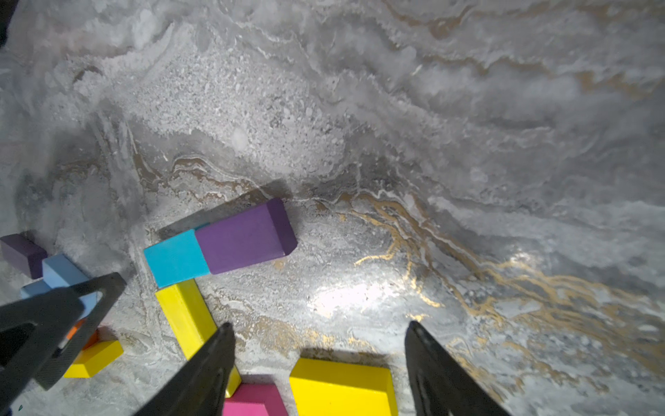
Robot self-check: advance 110 mm in gripper direction; still short of the purple block at <245, 240>? (yes/no) no
Robot self-check: advance 30 mm in gripper direction; still short of the small yellow block at <341, 388>? (yes/no) no
How far left or right of the fingertips is the small yellow block at <341, 388> (millimeters)? Centering the tool tip on the small yellow block at <341, 388> calls for a sideways translation of 10 mm right.
Could you tell me how far to the left or right the purple block at <245, 240> is from the fingers (millimeters)? Centering the tool tip on the purple block at <245, 240> calls for a sideways translation of 46 mm left.
